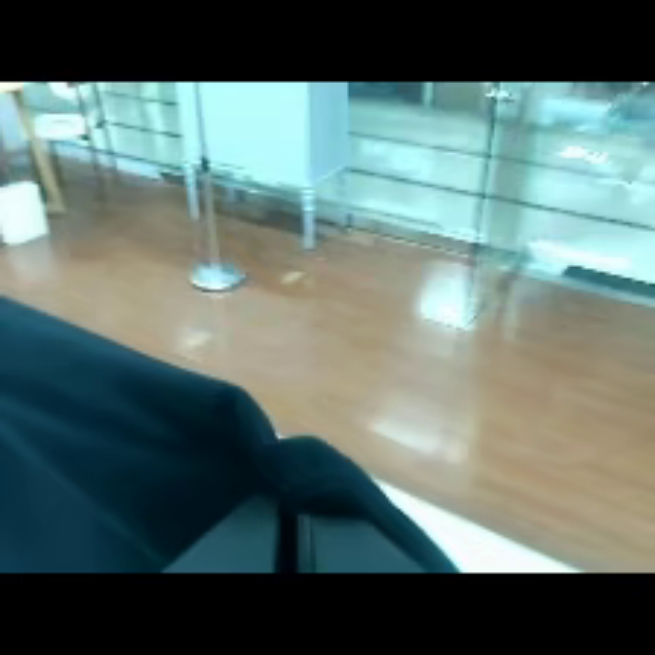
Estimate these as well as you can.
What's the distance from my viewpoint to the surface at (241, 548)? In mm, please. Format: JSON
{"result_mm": 141}
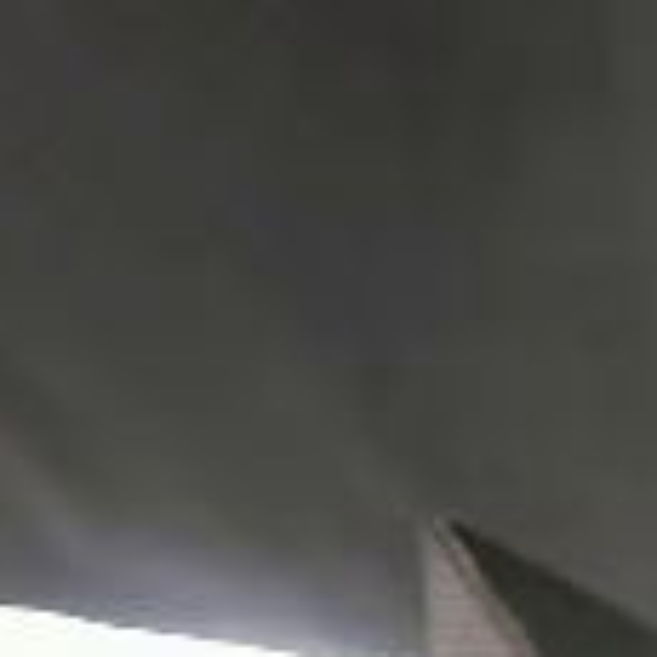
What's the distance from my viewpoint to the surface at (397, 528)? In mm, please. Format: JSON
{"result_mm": 280}
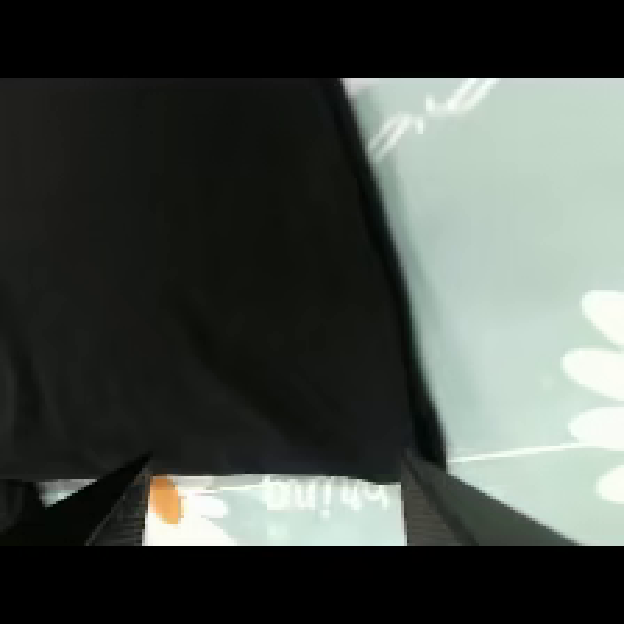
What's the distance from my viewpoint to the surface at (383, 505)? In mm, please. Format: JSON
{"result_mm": 277}
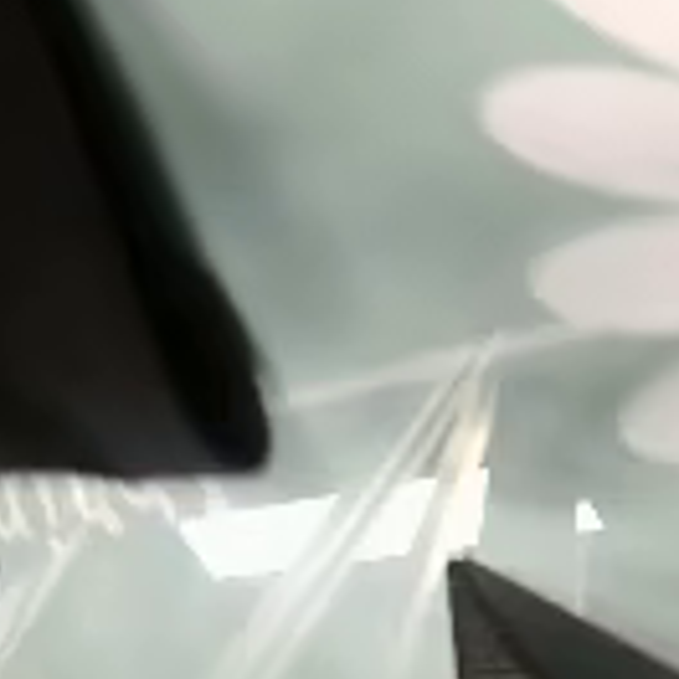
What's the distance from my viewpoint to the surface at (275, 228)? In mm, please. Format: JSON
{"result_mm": 174}
